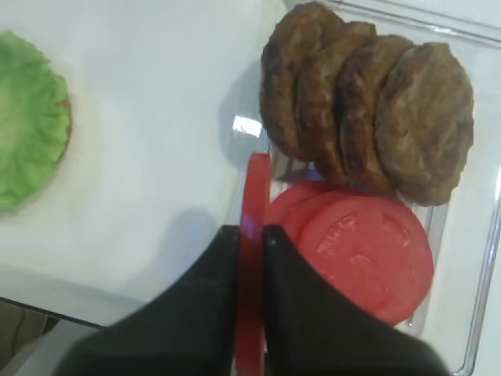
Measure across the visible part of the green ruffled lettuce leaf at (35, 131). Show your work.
Actual size ~ 9.5 cm
Endpoints: (35, 47), (35, 193)
Apparent size = 193 - 47 = 146 px
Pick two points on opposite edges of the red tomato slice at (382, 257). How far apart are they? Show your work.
Actual size ~ 8.3 cm
Endpoints: (323, 210), (426, 291)
Apparent size = sqrt((426 - 323)**2 + (291 - 210)**2) = 131 px
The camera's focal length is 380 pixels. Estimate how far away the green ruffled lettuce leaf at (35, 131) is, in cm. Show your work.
Distance from the camera = focal length * actual size / apparent size = 380 * 9.5 / 146 = 24.7 cm
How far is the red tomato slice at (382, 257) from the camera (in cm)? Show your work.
Distance from the camera = focal length * actual size / apparent size = 380 * 8.3 / 131 = 24.1 cm
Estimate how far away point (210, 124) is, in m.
0.264
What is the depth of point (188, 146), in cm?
26.2
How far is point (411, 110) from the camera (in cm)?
20.2
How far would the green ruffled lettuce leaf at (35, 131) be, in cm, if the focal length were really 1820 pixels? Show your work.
Distance from the camera = focal length * actual size / apparent size = 1820 * 9.5 / 146 = 118.4 cm
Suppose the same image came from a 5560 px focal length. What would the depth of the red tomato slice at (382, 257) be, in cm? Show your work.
Distance from the camera = focal length * actual size / apparent size = 5560 * 8.3 / 131 = 352.3 cm
